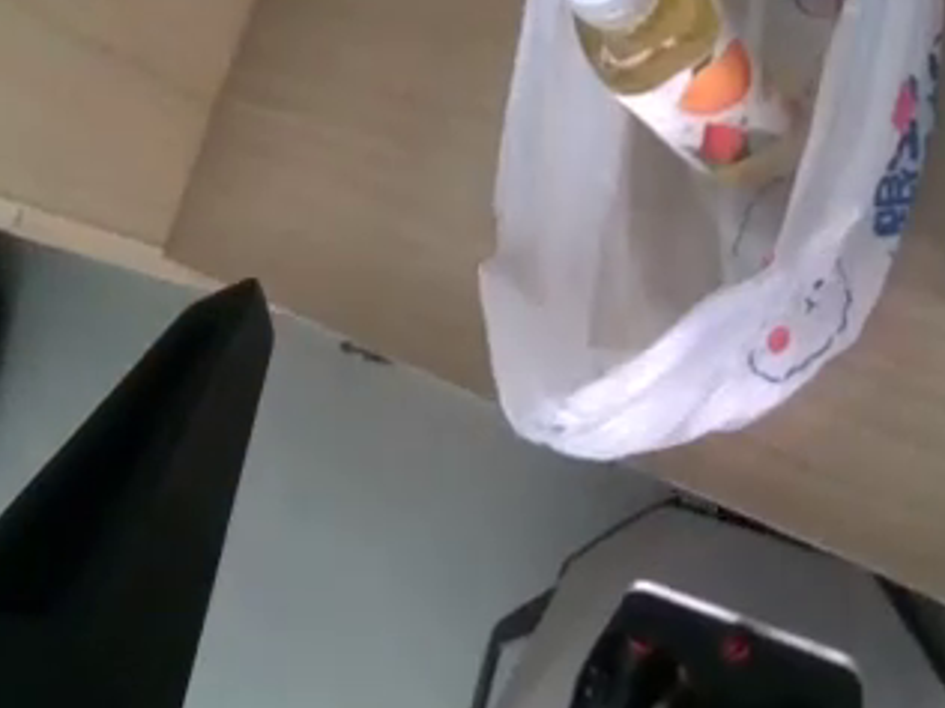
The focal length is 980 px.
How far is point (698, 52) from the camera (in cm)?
42.5
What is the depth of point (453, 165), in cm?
60.8
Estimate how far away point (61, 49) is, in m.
0.62
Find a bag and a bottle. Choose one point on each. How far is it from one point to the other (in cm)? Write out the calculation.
Bag: pixel (617, 300), depth ~ 51.3 cm
Bottle: pixel (677, 67), depth ~ 42.2 cm
Gap across the image ~ 9.8 cm
Depth gap = 51.3 - 42.2 = 9.1 cm
Straight-line distance = sqrt(gap across the image**2 + depth gap**2) = sqrt(9.8**2 + 9.1**2) = 13.4 cm
